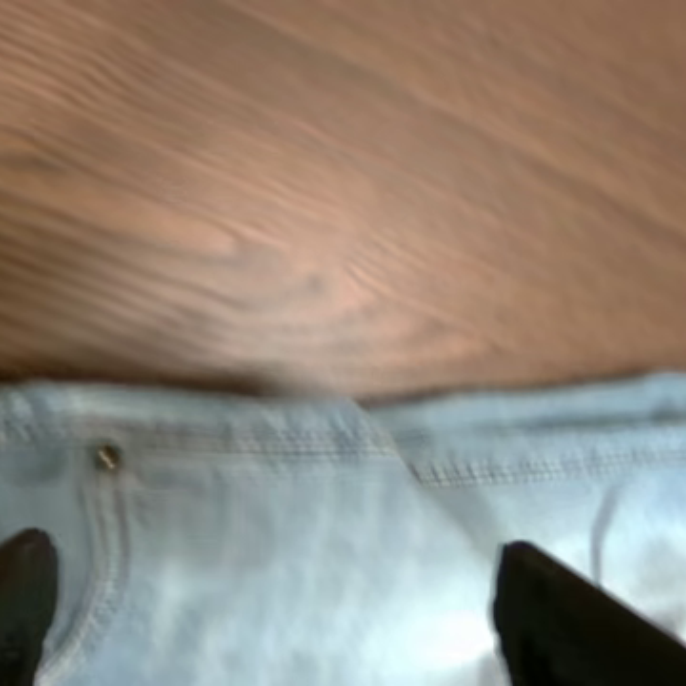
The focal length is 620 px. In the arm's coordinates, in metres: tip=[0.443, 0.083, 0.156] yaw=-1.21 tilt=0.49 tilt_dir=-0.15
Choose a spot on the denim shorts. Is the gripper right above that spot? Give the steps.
Denim shorts: at (281, 530)
Spot straight below the gripper: (178, 415)
Offset right in the picture: about 0.041 m
Offset up in the picture: about -0.049 m
Picture right, in the arm's axes = (cos(yaw), sin(yaw)) = (cos(-1.21), sin(-1.21)) = (0.353, -0.936)
Picture up, in the arm's axes = (-sin(yaw), cos(yaw)) = (0.936, 0.353)
Move = offset right * picture right + offset up * picture up = 0.041 * (0.353, -0.936) + (-0.049) * (0.936, 0.353) = (-0.031, -0.056) m
Target = tip + move = (0.443, 0.083) + (-0.031, -0.056) = (0.412, 0.027) m
Length of the move = sqrt((-0.031)^2 + (-0.056)^2) = 0.064 m
Lined up (within 0.02 m)? 0.064 >= 0.02, so no
